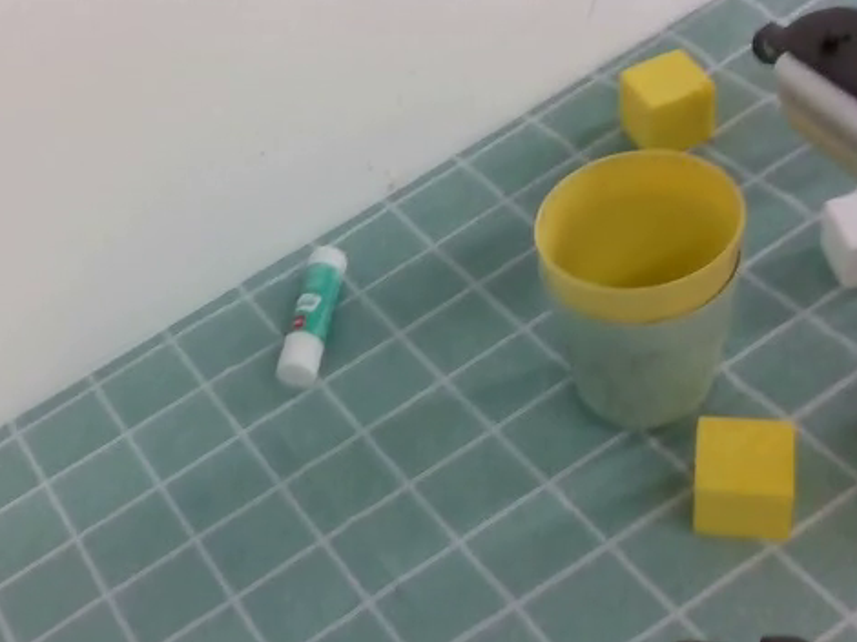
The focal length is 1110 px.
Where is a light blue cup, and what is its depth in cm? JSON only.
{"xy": [639, 374], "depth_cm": 45.3}
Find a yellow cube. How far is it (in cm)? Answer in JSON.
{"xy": [744, 456], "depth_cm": 43.7}
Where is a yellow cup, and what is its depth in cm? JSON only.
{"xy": [639, 232], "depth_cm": 47.0}
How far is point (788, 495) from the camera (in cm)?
42.4
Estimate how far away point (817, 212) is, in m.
0.552
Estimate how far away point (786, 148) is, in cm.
58.5
